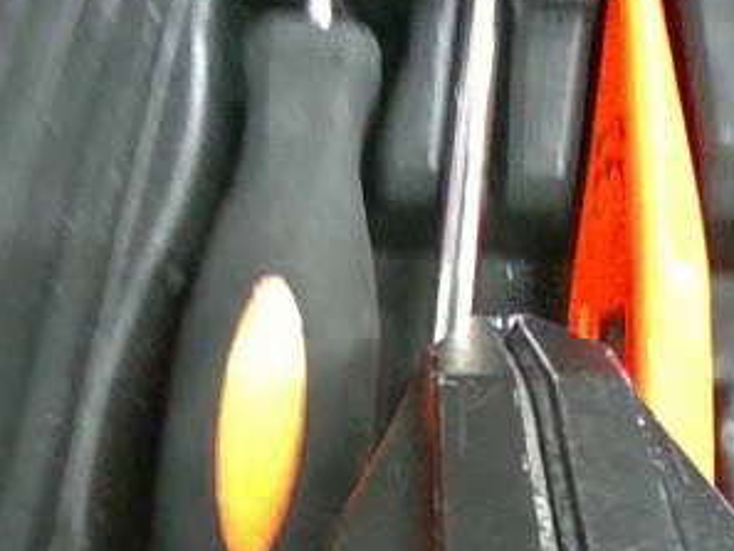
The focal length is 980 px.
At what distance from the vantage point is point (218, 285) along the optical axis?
10.4 centimetres

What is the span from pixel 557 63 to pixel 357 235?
37 mm

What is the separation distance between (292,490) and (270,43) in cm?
5.4

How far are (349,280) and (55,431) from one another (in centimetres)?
3.4

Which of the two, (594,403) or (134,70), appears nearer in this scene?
(594,403)

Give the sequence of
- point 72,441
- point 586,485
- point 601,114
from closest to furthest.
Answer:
point 586,485
point 72,441
point 601,114

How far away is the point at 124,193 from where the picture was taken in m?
0.11

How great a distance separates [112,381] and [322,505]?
24mm

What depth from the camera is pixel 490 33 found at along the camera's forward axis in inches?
4.94

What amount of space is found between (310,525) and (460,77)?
6.0 cm

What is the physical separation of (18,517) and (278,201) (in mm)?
41

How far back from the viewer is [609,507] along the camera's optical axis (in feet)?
0.21

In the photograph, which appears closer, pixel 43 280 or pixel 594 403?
pixel 594 403

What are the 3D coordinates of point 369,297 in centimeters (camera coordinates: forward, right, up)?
(10.8, 0.0, -0.2)

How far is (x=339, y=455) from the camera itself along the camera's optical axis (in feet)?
0.33

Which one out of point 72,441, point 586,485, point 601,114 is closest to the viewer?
point 586,485

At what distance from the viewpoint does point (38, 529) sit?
0.09m

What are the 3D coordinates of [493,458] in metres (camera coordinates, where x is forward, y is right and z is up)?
(0.068, 0.009, -0.013)

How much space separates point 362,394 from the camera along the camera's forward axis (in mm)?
104

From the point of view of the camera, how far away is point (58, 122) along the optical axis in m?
0.11

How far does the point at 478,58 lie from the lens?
0.406 ft

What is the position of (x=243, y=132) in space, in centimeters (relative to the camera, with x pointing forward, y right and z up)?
(12.1, -1.5, 1.7)
